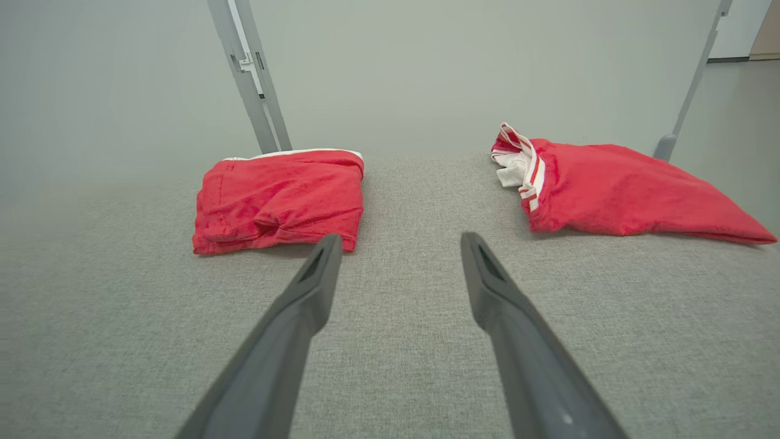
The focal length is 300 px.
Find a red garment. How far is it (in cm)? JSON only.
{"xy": [280, 197], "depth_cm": 26.0}
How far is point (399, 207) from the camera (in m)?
0.31
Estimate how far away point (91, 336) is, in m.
0.22
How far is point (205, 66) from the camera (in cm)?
65.6
